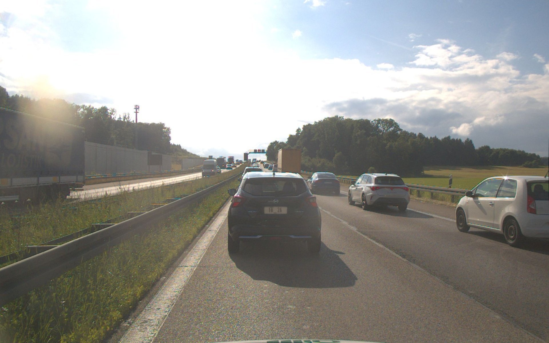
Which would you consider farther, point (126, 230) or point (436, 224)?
point (436, 224)

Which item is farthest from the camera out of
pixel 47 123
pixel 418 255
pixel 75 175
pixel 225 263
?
pixel 75 175

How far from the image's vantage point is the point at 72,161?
2580 centimetres

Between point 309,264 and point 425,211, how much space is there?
469 inches

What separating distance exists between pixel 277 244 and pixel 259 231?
1.36m

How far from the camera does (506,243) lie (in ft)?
33.3

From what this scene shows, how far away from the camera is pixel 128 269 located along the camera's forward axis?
6093 mm

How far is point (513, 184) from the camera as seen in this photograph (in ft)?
33.7

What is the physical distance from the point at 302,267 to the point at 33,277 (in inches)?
167

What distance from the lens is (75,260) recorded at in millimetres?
4899

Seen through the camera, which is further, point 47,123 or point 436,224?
point 47,123

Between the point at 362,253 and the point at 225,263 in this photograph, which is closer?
the point at 225,263

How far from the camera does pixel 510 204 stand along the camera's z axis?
10.1m

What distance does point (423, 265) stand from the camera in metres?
7.48

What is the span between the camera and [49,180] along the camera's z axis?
2254cm

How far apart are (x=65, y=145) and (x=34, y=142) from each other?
11.7 feet

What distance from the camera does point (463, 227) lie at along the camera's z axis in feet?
40.1

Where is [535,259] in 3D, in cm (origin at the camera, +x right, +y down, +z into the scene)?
(459, 156, 825)

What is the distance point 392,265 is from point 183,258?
3.53 m

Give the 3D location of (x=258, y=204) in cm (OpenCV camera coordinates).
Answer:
(-36, 60, 816)

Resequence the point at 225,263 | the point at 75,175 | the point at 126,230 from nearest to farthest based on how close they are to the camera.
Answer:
1. the point at 126,230
2. the point at 225,263
3. the point at 75,175

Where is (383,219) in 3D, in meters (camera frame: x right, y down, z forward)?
(3.39, 1.56, 14.95)

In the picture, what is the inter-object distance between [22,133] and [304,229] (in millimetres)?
16890
